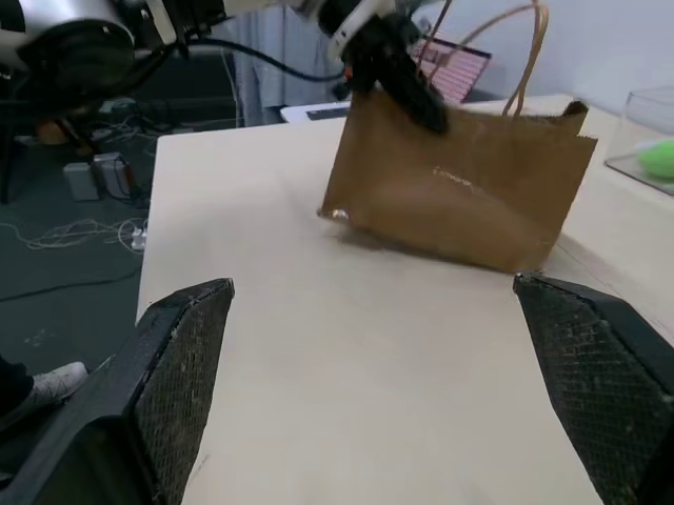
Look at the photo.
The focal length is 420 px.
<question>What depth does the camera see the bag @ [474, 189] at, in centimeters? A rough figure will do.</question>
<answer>35</answer>
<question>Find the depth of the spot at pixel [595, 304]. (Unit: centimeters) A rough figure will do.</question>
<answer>7</answer>
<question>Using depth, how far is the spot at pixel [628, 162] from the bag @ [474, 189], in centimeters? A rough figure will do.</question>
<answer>33</answer>
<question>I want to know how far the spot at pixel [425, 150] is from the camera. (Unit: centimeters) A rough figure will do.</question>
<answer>36</answer>
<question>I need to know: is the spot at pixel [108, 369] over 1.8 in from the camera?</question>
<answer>Yes.</answer>
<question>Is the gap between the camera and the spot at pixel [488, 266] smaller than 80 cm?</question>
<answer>Yes.</answer>
